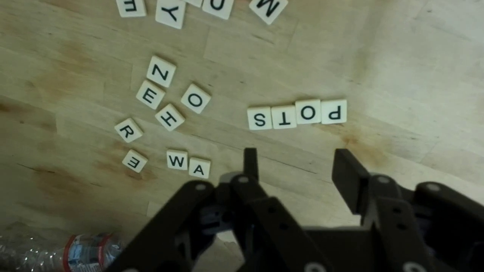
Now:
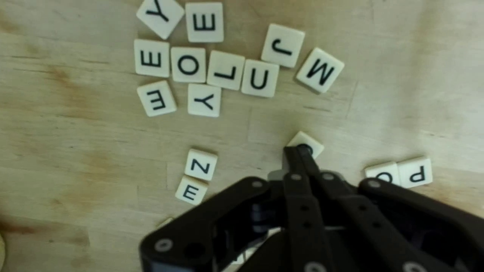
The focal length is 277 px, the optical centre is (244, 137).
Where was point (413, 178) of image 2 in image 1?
[331, 115]
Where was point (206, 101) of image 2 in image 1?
[172, 12]
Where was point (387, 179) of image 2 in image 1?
[310, 113]
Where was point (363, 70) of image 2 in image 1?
[304, 11]
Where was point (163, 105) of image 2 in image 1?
[134, 9]
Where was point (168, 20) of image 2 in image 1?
out of view
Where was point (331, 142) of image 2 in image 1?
[271, 71]
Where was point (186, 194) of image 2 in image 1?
[145, 96]
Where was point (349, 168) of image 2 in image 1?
[284, 98]
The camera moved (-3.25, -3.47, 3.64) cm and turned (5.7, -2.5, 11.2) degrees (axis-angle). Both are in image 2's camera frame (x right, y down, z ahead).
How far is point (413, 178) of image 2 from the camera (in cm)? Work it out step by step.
Match in image 1: (331, 115)
Lens distortion: small
Without the rotation = (331, 115) rotated by (-5.7, 2.5, -11.2) degrees = (341, 125)
Parallax in x = 341 - 413 = -72 px
Pixels from centre = 341 - 244 = 97 px
Depth = (focal length × move right - pixels from centre × move ahead) / parallax = (277 × (-3.25) - 97 × 3.64) / (-72) = (-900.25 - 353.08) / (-72) = -1253.33 / (-72) = 17.4 cm
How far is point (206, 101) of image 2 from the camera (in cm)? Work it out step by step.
Match in image 1: (172, 12)
Lens distortion: small
Without the rotation = (172, 12) rotated by (-5.7, 2.5, -11.2) degrees = (168, 59)
Parallax in y = 59 - 101 = -42 px
Pixels from centre = 59 - 137 = -78 px
Depth = (focal length × move down - pixels from centre × move ahead) / parallax = (277 × (-3.47) - (-78) × 3.64) / (-42) = (-961.19 - (-283.92)) / (-42) = -677.27 / (-42) = 16.1 cm
